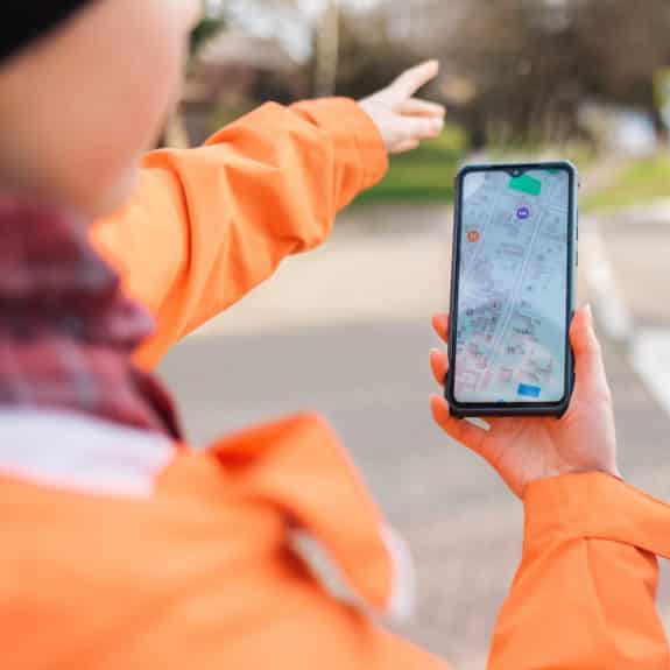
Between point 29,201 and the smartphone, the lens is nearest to point 29,201.
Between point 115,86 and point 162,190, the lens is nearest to point 115,86.
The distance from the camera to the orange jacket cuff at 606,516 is 1.12 m.
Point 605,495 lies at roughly 1.13 m from the camera.
